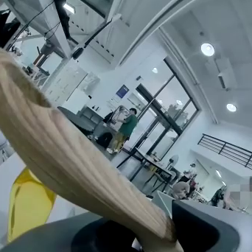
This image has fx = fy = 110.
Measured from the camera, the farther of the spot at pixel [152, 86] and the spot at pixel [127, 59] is the spot at pixel [152, 86].
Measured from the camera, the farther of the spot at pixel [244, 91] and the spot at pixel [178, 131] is the spot at pixel [178, 131].
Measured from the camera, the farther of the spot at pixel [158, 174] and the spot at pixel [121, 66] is the spot at pixel [121, 66].
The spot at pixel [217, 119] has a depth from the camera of 5.36 m.
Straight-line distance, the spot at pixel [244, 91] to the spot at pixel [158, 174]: 4.99 m.
